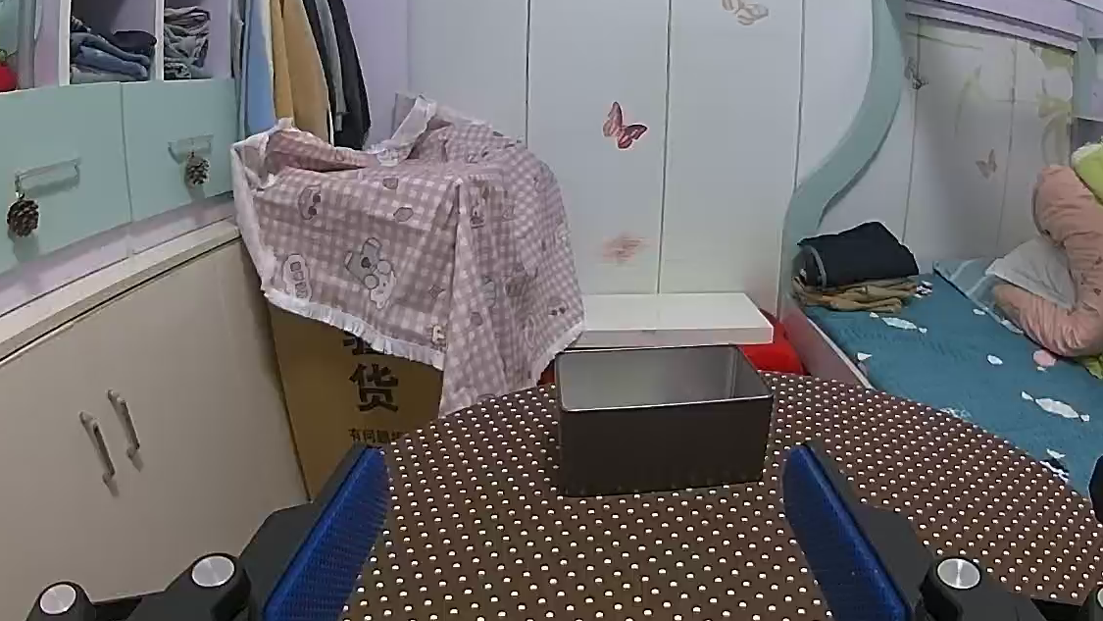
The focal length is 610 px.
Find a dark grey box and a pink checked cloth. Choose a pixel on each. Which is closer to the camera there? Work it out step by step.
Dark grey box: at (644, 419), depth: about 38.4 cm
Pink checked cloth: at (431, 241), depth: about 99.7 cm
Compare the depths: 38.4 < 99.7
Answer: dark grey box
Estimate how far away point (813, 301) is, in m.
1.624
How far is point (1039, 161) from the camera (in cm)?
169.0
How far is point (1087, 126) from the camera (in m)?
1.576
